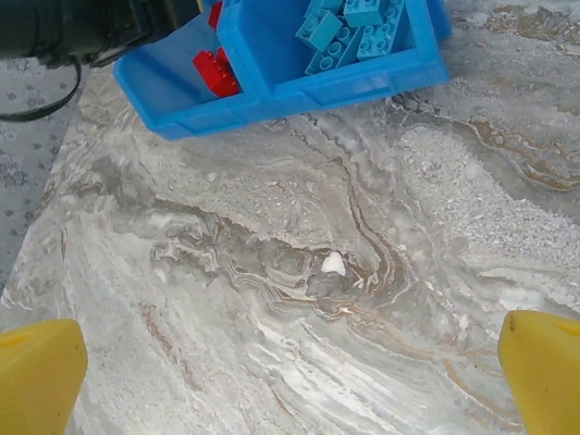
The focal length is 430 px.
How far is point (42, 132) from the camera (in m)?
0.71
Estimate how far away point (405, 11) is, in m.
0.37
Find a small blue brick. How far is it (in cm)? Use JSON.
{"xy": [321, 26], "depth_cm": 37.8}
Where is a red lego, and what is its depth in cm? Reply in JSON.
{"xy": [217, 75], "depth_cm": 46.2}
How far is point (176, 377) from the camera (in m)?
0.39
